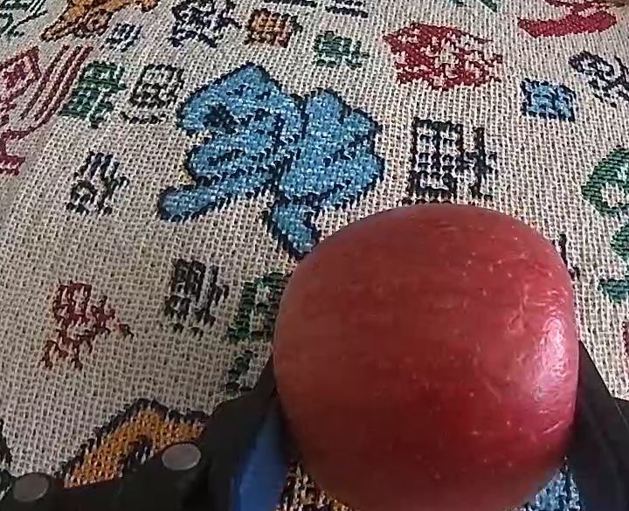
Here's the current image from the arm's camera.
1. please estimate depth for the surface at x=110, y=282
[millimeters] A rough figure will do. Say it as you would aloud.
one hundred fifty-three millimetres
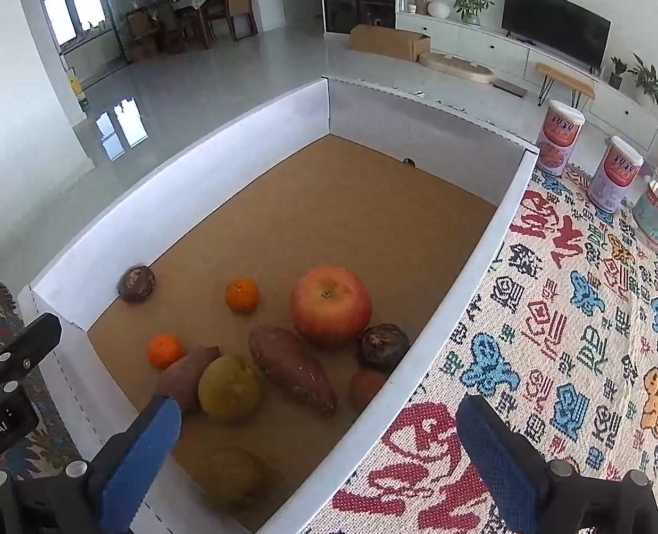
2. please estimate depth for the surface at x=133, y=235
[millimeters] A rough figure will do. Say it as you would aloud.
three hundred millimetres
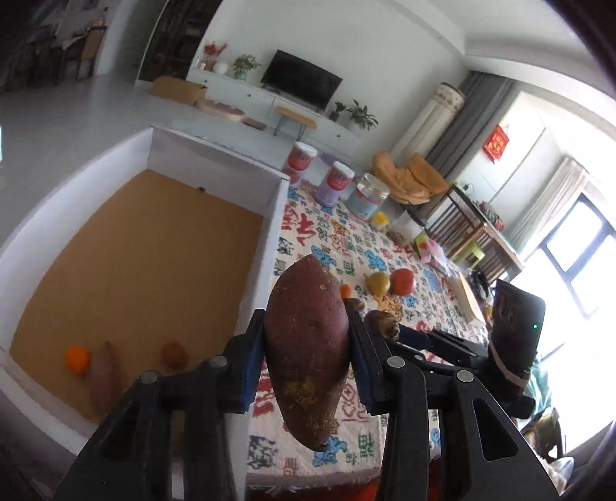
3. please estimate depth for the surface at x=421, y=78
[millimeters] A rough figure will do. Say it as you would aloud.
two thousand one hundred twenty millimetres
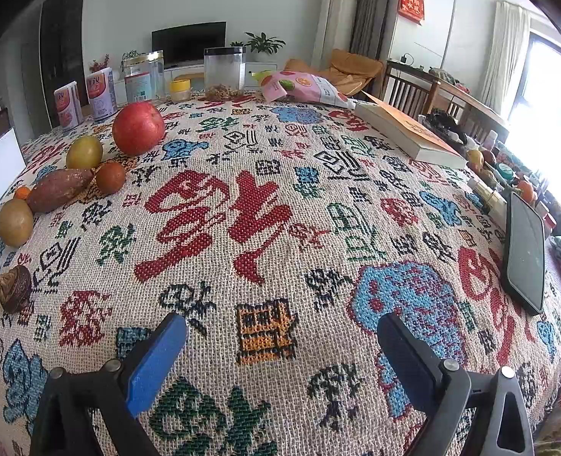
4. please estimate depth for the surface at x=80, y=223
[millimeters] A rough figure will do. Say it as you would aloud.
one hundred fifty-five millimetres
